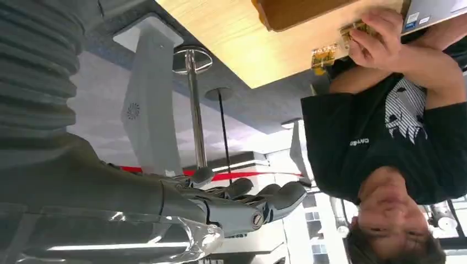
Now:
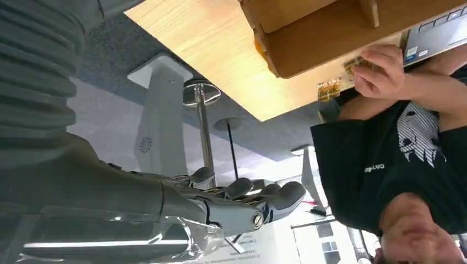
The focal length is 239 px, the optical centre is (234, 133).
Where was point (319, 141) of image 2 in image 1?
[309, 114]
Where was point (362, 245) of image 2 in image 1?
[343, 214]
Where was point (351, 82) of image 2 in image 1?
[346, 50]
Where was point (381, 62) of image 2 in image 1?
[380, 28]
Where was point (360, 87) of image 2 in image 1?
[355, 54]
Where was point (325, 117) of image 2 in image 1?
[317, 92]
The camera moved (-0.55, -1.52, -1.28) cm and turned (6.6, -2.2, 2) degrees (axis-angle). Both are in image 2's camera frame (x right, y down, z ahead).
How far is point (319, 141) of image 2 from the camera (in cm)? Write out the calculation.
Match in image 1: (309, 114)
Lens distortion: small
With the camera's turn undone = (309, 114) rotated by (-6.6, 2.2, -2) degrees = (319, 139)
Disparity in y = 139 - 141 = -2 px, too small to triangulate
Depth: about 79.1 cm
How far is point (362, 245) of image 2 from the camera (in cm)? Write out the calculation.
Match in image 1: (343, 214)
Lens distortion: small
With the camera's turn undone = (343, 214) rotated by (-6.6, 2.2, -2) degrees = (363, 244)
Disparity in x = 363 - 362 = 1 px, too small to triangulate
Depth: about 161.8 cm
